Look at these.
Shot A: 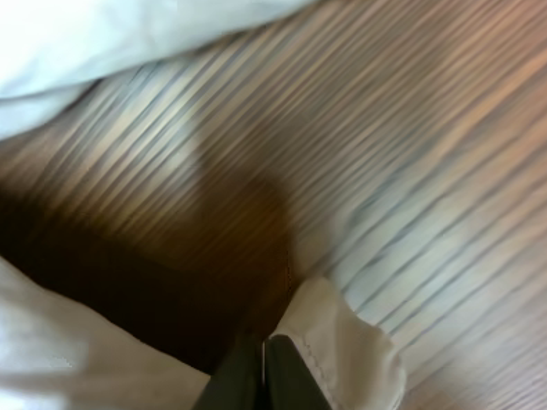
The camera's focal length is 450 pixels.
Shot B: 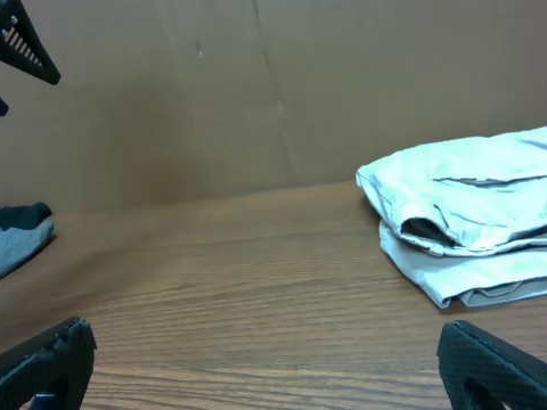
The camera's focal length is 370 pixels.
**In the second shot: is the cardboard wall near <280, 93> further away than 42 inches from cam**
no

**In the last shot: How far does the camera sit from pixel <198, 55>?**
Relative to the camera, pixel <198, 55> sits at a depth of 22.3 inches.

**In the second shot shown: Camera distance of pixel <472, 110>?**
From the lens, pixel <472, 110> is about 21.8 inches away.

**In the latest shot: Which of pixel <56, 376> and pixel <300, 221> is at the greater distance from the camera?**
Out of pixel <56, 376> and pixel <300, 221>, the one further from the camera is pixel <300, 221>.

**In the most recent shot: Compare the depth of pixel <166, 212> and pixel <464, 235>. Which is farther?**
Between pixel <166, 212> and pixel <464, 235>, the more distant from the lens is pixel <166, 212>.

